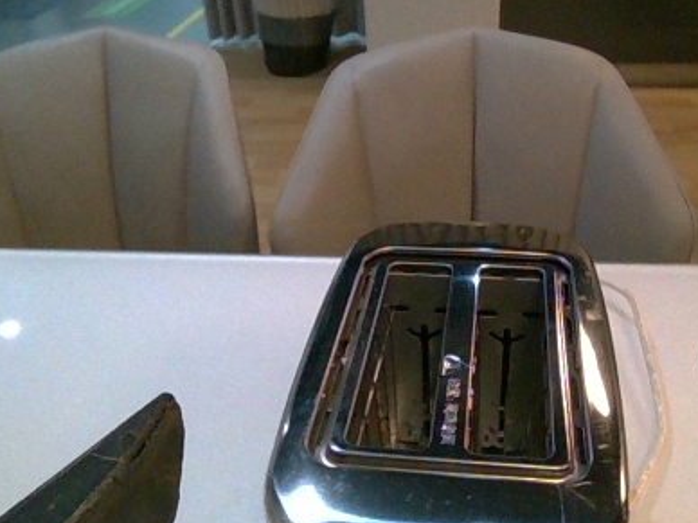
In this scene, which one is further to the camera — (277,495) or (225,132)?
(225,132)

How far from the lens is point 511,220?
2.941 ft

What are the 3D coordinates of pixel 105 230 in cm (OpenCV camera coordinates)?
(-34.2, -4.3, 104.9)

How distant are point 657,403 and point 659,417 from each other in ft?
0.053

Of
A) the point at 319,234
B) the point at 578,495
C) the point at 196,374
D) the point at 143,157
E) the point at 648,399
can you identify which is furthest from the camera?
the point at 143,157

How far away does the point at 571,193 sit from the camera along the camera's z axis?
0.867 meters

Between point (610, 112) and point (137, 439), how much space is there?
84.1cm

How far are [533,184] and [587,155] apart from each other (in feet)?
0.243

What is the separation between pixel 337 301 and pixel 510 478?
15.5 cm

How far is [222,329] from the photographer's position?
0.703 metres

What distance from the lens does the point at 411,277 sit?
1.388ft

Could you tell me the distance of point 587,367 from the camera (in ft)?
1.106

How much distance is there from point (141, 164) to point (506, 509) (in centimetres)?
83.8

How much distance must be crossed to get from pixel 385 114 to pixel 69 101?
0.441 meters

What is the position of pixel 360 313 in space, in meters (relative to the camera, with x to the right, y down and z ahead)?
(0.007, 0.029, 0.394)

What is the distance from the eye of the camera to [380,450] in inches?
11.93

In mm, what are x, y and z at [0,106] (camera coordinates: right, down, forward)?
(-465, -208, 1006)

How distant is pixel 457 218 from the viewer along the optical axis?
912 millimetres

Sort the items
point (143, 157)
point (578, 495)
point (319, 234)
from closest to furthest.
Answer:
point (578, 495) → point (319, 234) → point (143, 157)

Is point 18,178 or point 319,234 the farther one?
point 18,178

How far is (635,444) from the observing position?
52.6 centimetres

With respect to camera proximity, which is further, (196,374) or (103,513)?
(196,374)

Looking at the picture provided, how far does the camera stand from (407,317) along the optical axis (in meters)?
0.423
